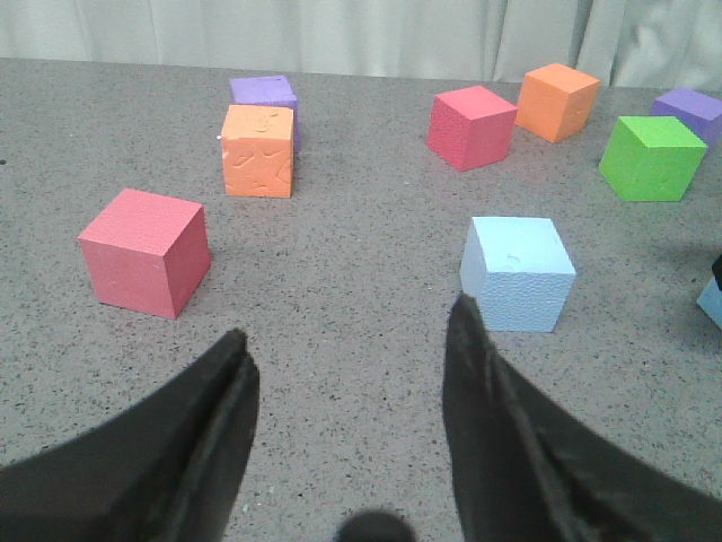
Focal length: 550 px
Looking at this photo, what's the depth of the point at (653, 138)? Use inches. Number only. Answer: 20.3
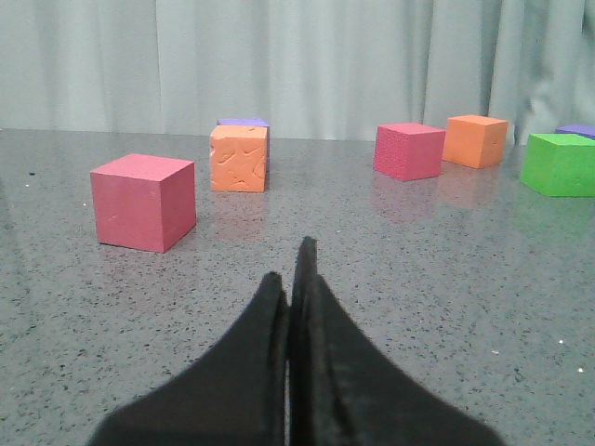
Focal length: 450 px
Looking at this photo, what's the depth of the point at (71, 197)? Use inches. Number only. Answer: 18.6
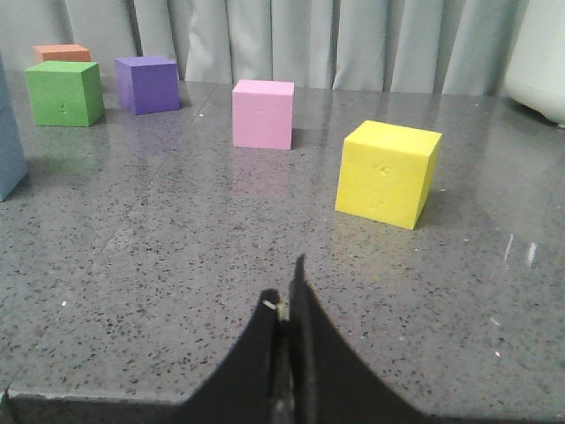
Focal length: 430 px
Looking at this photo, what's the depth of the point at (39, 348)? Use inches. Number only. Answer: 8.2
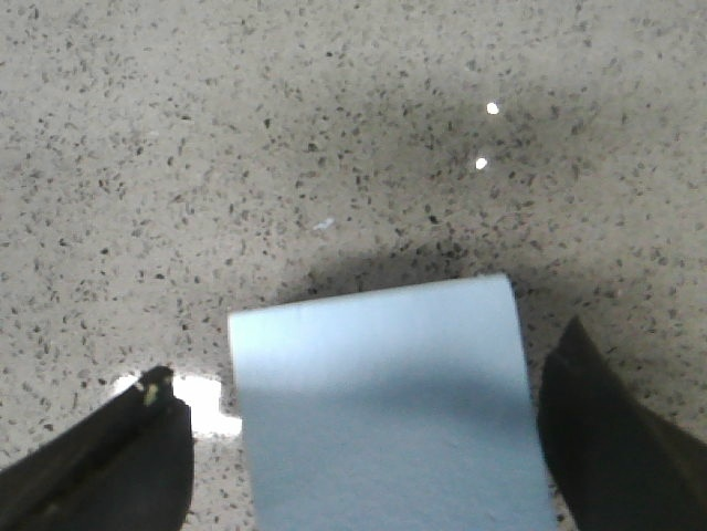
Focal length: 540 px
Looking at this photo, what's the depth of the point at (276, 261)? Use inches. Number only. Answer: 6.7
